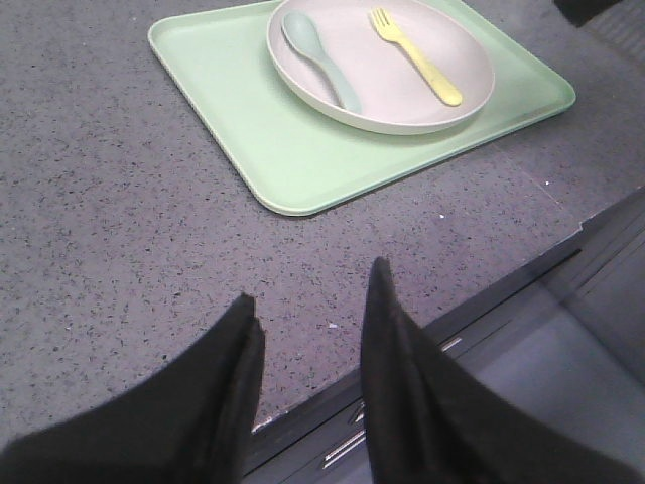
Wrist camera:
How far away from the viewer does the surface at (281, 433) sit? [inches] 12.3 inches.
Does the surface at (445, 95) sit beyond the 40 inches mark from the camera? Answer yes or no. No.
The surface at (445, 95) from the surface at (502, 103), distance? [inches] 2.5 inches.
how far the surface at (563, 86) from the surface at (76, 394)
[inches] 20.7 inches.
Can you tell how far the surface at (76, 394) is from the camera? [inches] 10.7 inches.
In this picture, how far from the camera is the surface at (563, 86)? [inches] 20.9 inches.
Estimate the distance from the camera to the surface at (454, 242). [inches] 15.0 inches.
